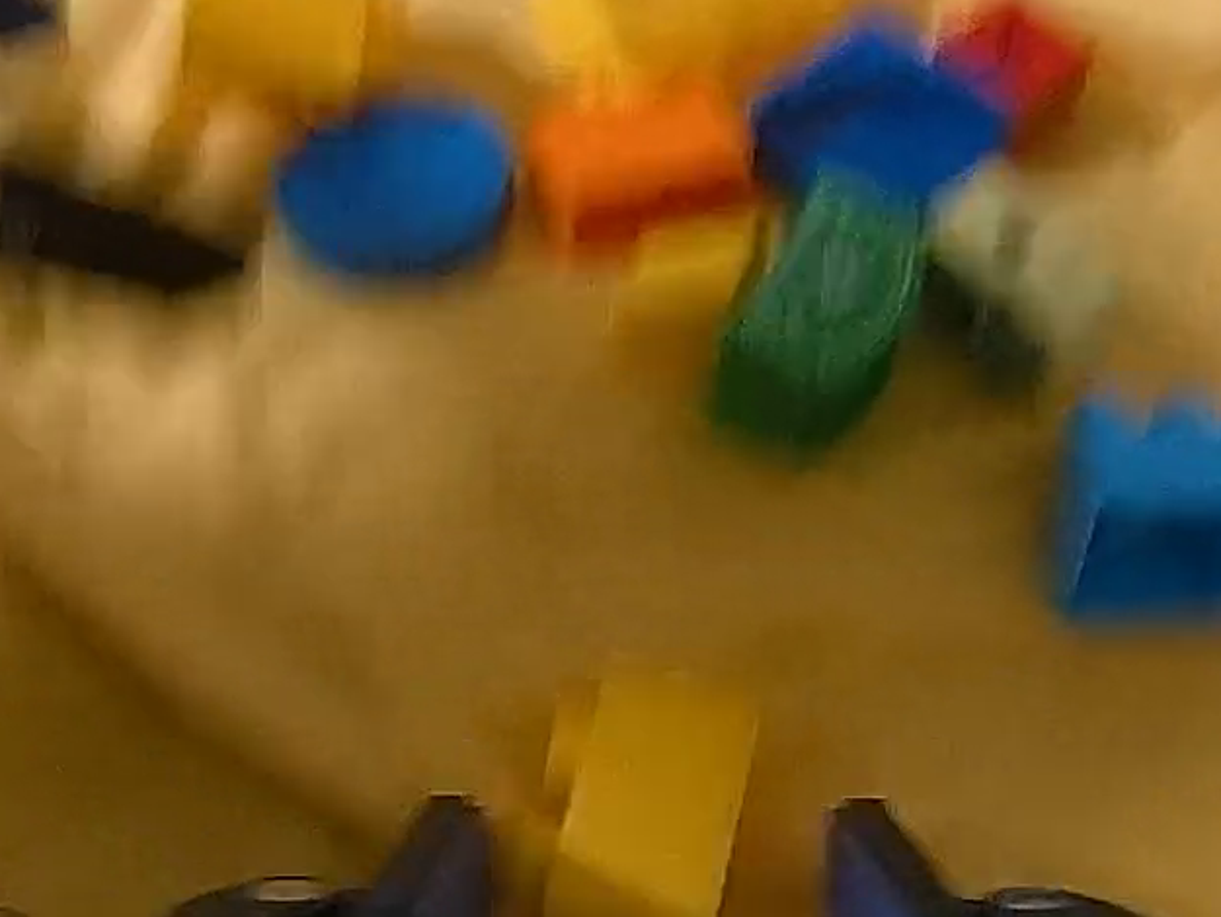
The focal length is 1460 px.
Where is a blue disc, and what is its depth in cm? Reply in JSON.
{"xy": [391, 188], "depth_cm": 20.7}
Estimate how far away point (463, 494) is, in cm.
18.9
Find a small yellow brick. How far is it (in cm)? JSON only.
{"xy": [650, 832], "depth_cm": 15.7}
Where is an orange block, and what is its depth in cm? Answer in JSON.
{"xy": [630, 159], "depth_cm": 20.7}
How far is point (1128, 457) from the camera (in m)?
0.174
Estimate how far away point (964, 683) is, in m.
0.179
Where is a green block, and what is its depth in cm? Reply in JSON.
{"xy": [820, 305], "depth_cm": 18.9}
